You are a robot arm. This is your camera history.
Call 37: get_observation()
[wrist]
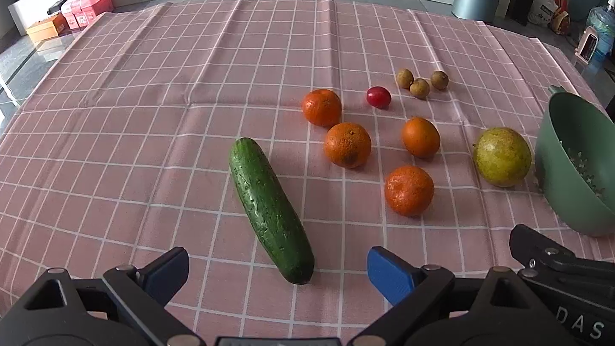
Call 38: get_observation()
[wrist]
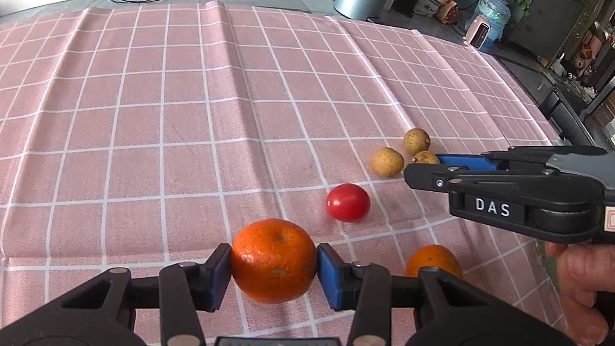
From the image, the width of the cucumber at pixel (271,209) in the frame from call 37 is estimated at 3.8 centimeters.
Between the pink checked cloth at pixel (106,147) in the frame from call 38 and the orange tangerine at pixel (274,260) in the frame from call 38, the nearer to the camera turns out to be the orange tangerine.
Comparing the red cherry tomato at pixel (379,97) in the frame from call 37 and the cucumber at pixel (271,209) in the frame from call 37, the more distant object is the red cherry tomato.
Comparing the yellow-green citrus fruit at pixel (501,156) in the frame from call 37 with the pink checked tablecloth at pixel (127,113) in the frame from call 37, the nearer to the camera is the yellow-green citrus fruit.
